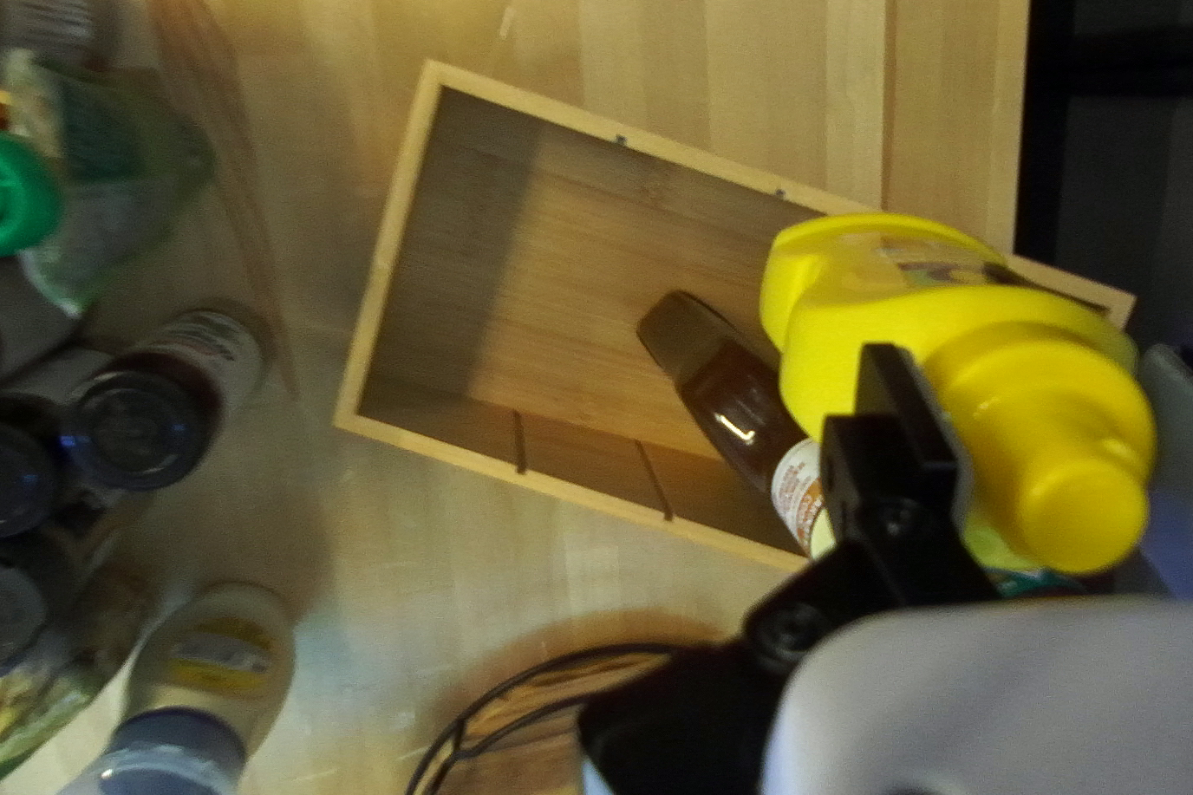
**A vertical partition drawn in the image halfway between the yellow bottle at [1000, 372] and the sauce bottle at [150, 411] splits the picture in two. Which part holds the sauce bottle at [150, 411]: left or right? Return JSON.**
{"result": "left"}

**Reading this image like a line of Arabic text, which would you reach first, the yellow bottle at [1000, 372] or the sauce bottle at [150, 411]? Return JSON.**
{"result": "the yellow bottle"}

**Does the sauce bottle at [150, 411] fail to be farther from the camera than the yellow bottle at [1000, 372]? Return JSON.**
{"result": "no"}

**By the rule that equal-sized things look smaller with distance, which of two equal-sized objects at these positions would seem largest, the sauce bottle at [150, 411] or the yellow bottle at [1000, 372]? Return JSON.**
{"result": "the yellow bottle"}

